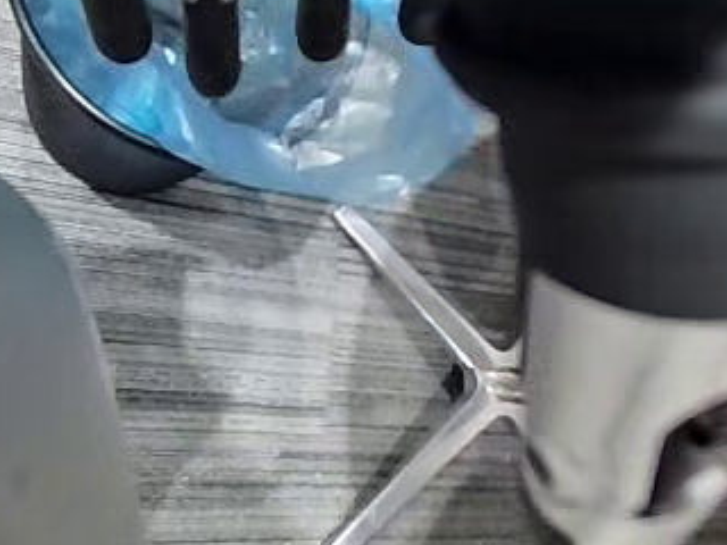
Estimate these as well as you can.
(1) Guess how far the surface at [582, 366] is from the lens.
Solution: 7.0cm.
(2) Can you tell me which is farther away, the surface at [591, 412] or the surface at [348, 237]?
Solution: The surface at [348, 237].
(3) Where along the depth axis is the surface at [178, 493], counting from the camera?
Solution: 58.3cm.
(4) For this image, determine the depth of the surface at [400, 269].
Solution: 66.6cm.
